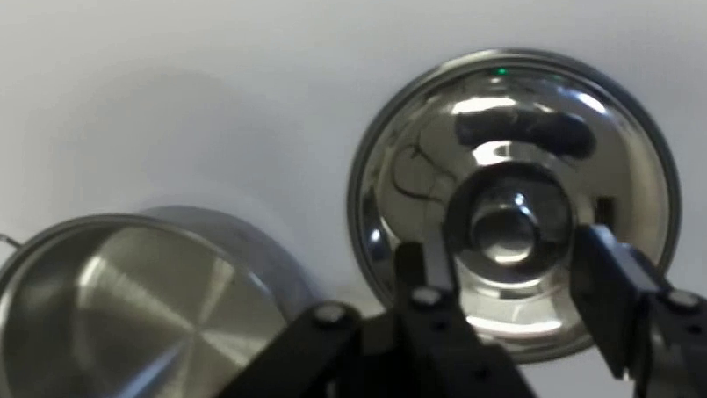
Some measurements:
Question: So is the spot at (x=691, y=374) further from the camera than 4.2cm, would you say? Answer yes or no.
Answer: yes

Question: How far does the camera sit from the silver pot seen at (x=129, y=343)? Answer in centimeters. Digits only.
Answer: 21.2

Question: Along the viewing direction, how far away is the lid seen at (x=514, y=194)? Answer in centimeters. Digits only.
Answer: 17.1

